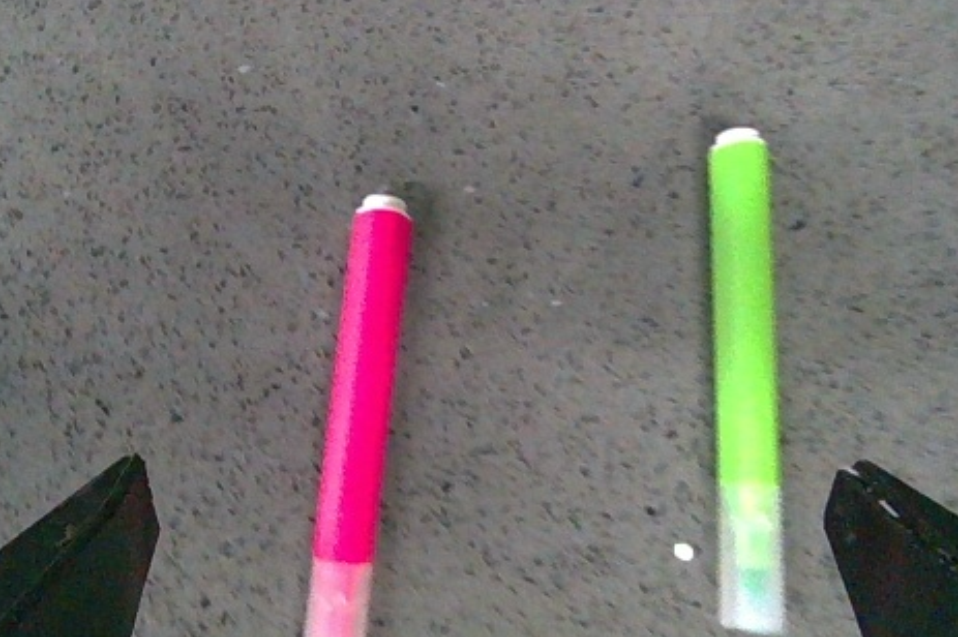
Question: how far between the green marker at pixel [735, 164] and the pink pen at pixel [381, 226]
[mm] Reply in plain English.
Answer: Around 96 mm.

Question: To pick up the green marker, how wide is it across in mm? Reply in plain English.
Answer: About 15 mm.

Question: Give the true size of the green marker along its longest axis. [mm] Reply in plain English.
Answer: 129 mm or so.

